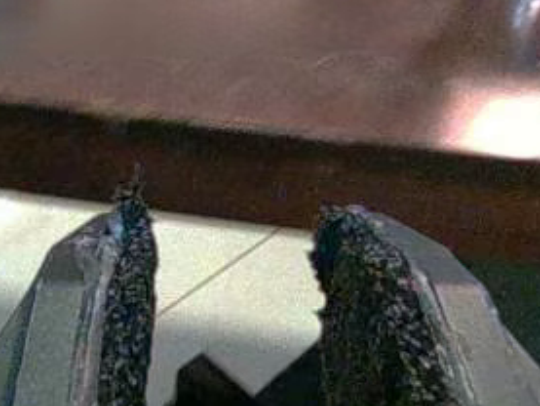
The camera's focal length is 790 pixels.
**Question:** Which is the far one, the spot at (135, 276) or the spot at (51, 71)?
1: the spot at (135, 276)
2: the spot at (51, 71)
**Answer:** 2: the spot at (51, 71)

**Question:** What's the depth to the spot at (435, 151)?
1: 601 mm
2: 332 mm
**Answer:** 2: 332 mm

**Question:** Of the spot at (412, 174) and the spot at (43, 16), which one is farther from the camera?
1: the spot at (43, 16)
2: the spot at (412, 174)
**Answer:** 1: the spot at (43, 16)

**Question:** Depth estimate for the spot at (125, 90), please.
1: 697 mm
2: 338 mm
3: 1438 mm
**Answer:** 2: 338 mm

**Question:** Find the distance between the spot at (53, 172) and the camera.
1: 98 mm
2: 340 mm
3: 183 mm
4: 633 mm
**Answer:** 2: 340 mm

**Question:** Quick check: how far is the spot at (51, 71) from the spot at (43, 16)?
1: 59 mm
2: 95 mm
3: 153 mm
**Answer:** 1: 59 mm

